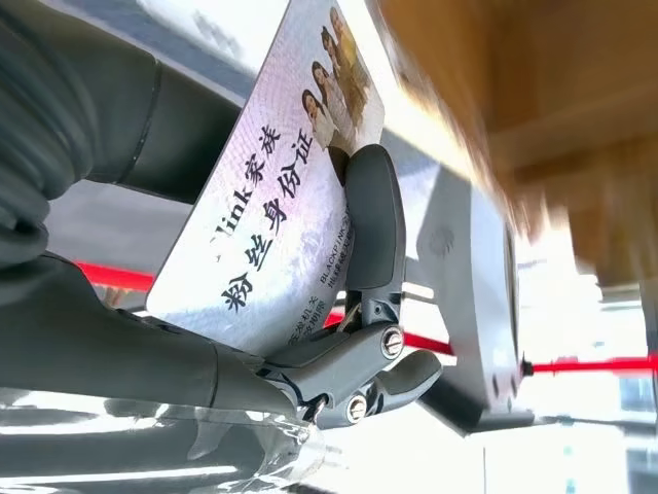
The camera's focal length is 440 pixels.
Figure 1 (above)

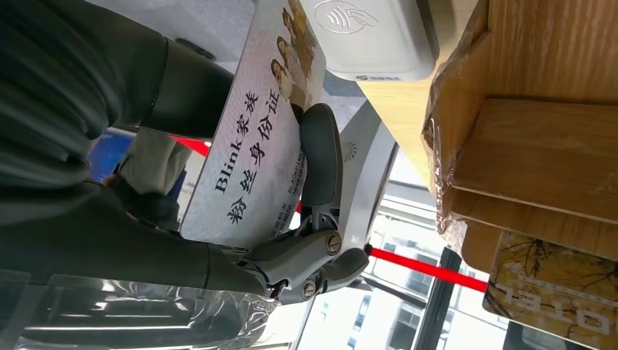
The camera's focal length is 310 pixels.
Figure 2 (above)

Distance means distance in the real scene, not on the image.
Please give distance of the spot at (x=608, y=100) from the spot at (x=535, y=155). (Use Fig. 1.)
2.8 cm
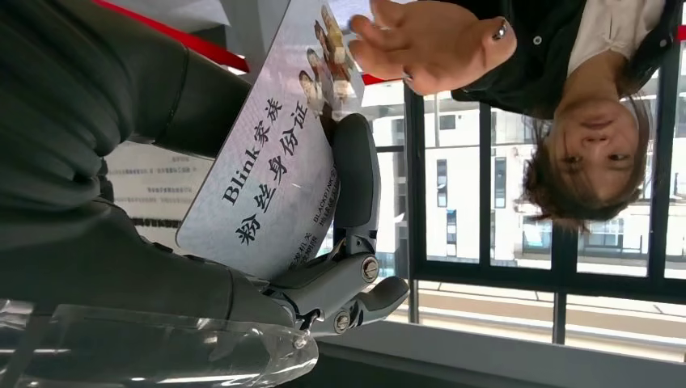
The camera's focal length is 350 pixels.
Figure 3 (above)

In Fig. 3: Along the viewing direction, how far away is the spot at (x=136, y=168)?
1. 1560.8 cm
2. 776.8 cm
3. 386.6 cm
3
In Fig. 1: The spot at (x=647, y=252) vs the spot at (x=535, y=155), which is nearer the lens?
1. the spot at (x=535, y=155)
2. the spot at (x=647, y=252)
2
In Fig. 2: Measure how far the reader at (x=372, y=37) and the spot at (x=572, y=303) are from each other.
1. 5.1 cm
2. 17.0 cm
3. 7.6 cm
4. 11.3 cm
2
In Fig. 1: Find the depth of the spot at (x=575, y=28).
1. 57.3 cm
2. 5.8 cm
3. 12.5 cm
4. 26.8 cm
3
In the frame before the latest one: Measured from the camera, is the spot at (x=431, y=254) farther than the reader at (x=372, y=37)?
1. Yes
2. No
1
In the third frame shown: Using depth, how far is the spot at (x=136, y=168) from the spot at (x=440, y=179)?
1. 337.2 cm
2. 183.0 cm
1
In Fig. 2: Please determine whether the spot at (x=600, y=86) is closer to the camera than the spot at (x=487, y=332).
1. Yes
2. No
1
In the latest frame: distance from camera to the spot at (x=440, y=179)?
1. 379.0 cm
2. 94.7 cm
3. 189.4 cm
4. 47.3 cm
1
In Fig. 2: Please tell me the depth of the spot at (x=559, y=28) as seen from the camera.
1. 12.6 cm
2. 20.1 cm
1
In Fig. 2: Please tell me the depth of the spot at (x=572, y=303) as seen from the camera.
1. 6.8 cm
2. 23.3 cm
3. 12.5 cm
3
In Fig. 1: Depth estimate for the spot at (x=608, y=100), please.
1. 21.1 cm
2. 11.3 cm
2
